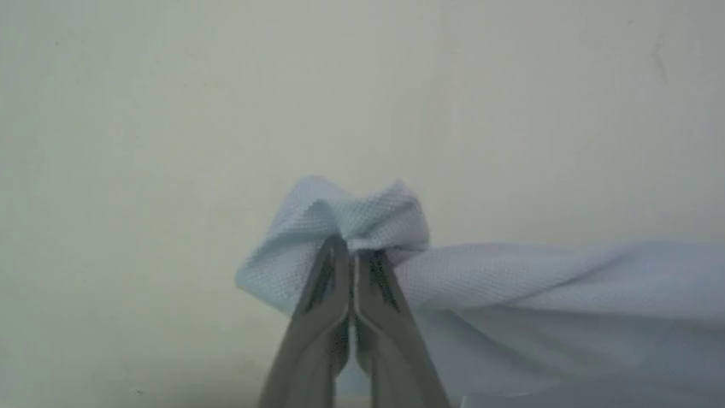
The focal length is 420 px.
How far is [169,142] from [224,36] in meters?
0.089

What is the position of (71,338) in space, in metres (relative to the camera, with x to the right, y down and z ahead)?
(-0.305, 0.141, 0.440)

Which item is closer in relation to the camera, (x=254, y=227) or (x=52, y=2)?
(x=52, y=2)

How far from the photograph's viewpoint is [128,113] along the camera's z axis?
0.911ft

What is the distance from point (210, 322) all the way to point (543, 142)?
12.91 inches

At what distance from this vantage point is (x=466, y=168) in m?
0.279

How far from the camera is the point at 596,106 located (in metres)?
0.247

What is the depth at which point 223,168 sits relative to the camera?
296mm

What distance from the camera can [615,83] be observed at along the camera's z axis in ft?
0.778

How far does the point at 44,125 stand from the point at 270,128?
0.534ft

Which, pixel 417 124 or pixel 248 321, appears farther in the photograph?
pixel 248 321

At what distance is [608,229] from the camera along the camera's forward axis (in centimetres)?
29.8

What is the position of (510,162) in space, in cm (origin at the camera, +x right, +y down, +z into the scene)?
(9.6, -2.7, 27.3)

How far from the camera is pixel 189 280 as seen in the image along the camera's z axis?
1.212 ft

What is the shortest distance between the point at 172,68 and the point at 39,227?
8.13 inches

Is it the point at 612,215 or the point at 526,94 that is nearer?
the point at 526,94

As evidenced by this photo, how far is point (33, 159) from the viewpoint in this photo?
307 millimetres

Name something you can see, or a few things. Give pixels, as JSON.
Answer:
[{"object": "light blue knit garment", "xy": [591, 301]}]
